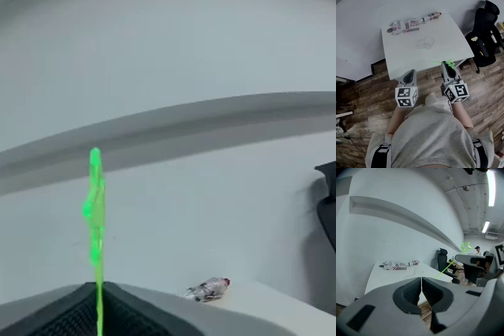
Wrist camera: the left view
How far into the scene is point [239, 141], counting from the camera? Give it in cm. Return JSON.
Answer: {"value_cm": 94.7}
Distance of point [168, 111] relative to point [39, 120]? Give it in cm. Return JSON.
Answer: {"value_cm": 55.2}
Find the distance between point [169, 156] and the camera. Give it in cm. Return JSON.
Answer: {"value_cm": 87.0}
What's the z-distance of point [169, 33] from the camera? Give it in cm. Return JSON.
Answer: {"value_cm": 94.1}
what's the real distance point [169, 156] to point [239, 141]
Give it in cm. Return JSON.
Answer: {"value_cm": 35.2}
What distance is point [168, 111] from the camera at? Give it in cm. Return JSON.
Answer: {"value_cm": 79.9}
